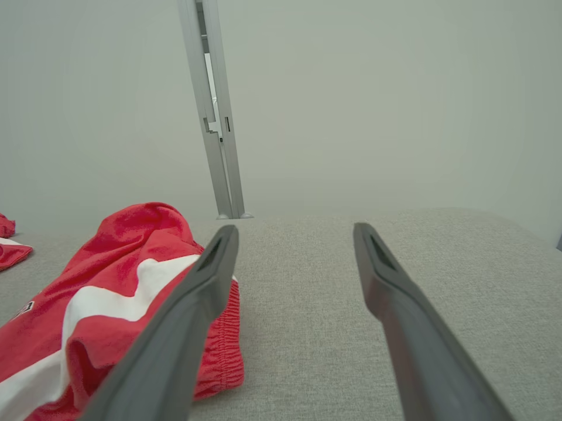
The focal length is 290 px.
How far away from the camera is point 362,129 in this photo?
71.2 centimetres

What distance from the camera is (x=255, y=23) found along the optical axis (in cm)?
62.1

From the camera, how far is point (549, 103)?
0.673 m

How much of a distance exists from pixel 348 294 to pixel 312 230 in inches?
5.81

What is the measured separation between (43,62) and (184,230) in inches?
27.54

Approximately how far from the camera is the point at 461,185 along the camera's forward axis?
768mm

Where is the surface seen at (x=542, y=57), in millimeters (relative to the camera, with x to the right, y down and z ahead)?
(604, -355, 632)

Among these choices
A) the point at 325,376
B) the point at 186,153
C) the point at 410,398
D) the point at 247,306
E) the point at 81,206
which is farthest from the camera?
the point at 81,206

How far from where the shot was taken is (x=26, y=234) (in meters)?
0.518

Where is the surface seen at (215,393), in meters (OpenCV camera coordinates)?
(-0.049, 0.139, 0.218)

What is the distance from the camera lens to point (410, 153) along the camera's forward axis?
2.413 feet

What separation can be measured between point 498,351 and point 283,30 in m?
0.669

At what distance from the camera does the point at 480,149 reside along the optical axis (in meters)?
0.727

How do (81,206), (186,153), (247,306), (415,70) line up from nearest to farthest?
1. (247,306)
2. (415,70)
3. (186,153)
4. (81,206)

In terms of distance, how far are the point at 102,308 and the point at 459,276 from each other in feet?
1.138

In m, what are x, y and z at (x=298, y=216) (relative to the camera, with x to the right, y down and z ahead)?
(0.030, 0.009, 0.486)

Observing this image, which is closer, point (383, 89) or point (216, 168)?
point (383, 89)

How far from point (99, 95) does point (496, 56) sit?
3.063ft

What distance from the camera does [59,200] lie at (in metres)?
0.813

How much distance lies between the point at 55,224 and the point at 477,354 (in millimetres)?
1034

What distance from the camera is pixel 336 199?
793 mm

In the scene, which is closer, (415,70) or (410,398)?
(410,398)

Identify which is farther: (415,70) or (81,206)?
(81,206)
